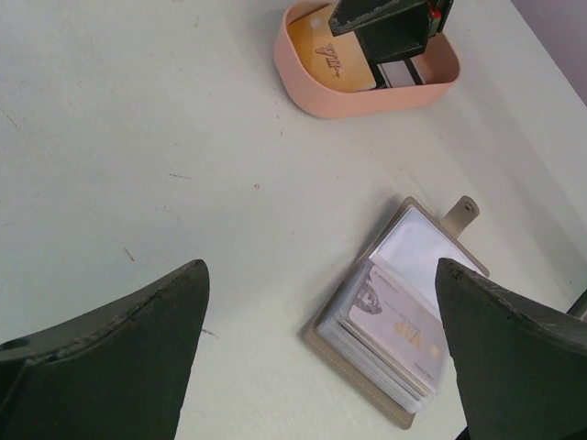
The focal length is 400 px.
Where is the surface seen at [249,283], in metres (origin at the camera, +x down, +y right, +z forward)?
(0.046, -0.030, 0.285)

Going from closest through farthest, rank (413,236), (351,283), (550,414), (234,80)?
(550,414)
(351,283)
(413,236)
(234,80)

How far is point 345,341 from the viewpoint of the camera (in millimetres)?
273

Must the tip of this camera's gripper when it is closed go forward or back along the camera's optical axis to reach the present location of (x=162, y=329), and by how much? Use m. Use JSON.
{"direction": "back", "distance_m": 0.039}

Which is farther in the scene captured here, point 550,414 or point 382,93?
point 382,93

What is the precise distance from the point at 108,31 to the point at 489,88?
413mm

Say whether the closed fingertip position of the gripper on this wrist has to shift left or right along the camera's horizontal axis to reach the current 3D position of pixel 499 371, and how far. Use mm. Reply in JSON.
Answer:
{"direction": "right", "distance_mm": 39}

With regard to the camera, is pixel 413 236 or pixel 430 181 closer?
pixel 413 236

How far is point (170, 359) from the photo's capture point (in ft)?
0.37

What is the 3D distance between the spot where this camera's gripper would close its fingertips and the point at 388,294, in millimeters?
164

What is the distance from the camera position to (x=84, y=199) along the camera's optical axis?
27.0 centimetres

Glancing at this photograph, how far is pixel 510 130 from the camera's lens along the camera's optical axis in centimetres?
45.2

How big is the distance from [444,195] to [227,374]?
0.26m

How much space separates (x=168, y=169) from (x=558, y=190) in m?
0.43

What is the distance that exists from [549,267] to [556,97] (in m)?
0.27

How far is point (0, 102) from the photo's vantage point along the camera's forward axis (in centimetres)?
27.5

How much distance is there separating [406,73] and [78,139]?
30.7 cm

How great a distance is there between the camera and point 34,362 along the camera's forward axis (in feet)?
0.21

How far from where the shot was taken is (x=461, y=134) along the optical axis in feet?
1.38

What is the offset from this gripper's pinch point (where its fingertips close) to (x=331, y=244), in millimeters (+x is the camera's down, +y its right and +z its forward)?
(1, 20, 168)

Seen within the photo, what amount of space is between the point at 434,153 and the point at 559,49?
394mm

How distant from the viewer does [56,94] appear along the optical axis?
11.38 inches

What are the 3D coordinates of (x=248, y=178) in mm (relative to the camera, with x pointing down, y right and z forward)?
(-33, -35, 314)

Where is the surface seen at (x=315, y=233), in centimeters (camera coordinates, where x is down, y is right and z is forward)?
(1.1, 1.9, 31.6)

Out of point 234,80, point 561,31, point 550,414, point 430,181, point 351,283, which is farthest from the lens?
point 561,31

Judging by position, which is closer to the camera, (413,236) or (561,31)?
(413,236)

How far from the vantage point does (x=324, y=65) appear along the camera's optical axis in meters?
0.35
